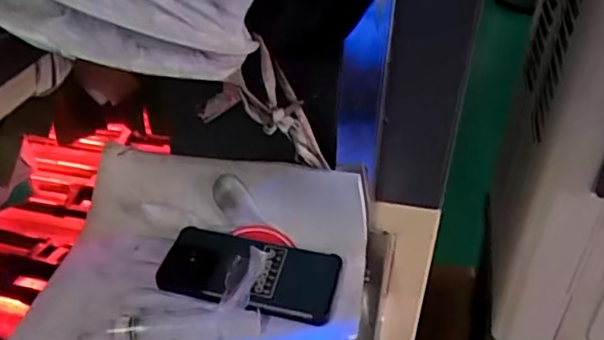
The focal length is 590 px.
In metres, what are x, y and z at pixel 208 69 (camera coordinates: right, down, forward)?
(-0.064, -0.069, 0.405)

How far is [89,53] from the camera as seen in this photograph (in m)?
0.336

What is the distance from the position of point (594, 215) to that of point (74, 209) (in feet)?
1.996

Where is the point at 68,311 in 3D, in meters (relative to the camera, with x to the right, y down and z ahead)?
(-0.209, 0.127, 0.522)

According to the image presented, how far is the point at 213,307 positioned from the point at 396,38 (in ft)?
0.934

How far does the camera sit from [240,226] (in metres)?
0.619

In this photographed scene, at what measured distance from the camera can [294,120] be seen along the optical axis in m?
0.520

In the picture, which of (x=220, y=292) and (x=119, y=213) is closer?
(x=220, y=292)

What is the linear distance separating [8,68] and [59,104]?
22.9 cm

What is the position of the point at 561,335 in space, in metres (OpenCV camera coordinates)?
(0.334, 0.214, 0.794)

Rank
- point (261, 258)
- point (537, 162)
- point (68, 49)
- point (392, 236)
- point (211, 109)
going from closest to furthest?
point (68, 49) → point (261, 258) → point (211, 109) → point (392, 236) → point (537, 162)

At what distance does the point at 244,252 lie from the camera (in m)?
0.567

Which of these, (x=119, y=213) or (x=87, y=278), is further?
(x=119, y=213)

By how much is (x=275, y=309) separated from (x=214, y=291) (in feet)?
0.189

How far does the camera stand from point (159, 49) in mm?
362

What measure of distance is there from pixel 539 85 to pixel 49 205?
65.0 cm

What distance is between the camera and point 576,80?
62.0 cm

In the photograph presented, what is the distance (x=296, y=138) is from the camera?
53.4 centimetres

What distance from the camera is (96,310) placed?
52.6 centimetres

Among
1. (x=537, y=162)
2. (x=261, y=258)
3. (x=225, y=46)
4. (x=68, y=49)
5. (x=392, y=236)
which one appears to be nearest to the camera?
(x=68, y=49)

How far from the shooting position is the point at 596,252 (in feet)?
2.347

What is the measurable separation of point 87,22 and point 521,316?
684mm

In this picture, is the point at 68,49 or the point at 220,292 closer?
the point at 68,49
